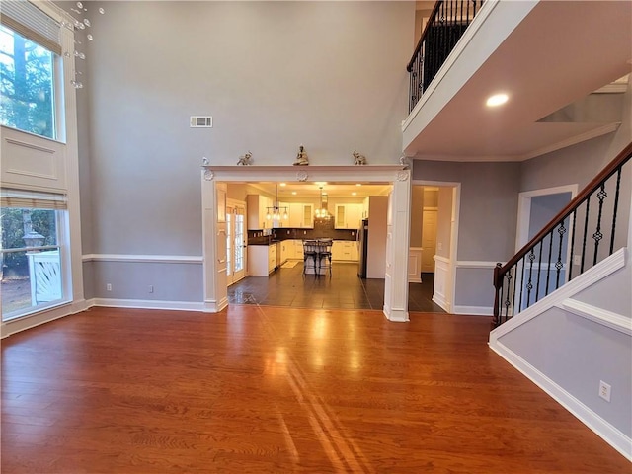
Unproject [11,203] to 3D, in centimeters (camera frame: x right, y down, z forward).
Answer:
(-402, -44, 344)

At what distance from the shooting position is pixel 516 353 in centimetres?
286

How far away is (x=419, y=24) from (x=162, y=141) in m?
5.39

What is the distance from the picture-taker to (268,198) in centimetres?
855

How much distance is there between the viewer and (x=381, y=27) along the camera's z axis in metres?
4.03

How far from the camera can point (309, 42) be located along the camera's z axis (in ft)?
13.6

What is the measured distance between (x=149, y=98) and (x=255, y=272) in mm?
4659

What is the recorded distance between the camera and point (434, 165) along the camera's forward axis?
427 cm

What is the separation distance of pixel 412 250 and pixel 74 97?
7.42 m

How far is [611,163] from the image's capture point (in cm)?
200

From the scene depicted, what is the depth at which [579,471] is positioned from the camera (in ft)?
5.37

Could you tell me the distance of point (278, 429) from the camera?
6.42 feet

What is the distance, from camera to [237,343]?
10.9 feet

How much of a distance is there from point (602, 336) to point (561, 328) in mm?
409

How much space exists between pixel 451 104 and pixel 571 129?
184cm

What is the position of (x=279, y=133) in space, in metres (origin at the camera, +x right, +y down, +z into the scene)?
(-0.59, -1.68, 4.25)

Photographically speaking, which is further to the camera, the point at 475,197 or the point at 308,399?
the point at 475,197

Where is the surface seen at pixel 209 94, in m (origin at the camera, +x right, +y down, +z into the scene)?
(-1.74, -2.34, 4.28)

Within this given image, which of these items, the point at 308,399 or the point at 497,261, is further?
the point at 497,261

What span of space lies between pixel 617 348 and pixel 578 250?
6.40ft

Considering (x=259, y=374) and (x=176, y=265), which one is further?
(x=176, y=265)

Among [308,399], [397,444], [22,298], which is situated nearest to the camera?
[397,444]

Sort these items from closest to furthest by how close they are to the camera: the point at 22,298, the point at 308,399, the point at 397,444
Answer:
the point at 397,444 → the point at 308,399 → the point at 22,298
